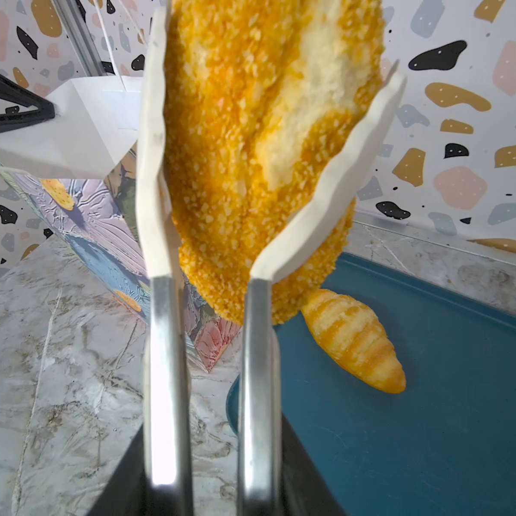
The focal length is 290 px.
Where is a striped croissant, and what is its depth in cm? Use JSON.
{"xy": [351, 340], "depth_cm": 29.9}
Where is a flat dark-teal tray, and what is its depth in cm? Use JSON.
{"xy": [478, 402], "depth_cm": 27.6}
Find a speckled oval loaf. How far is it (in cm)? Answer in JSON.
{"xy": [255, 133], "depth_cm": 9.3}
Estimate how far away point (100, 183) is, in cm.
17.2
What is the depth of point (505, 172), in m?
0.345
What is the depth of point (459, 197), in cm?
39.1
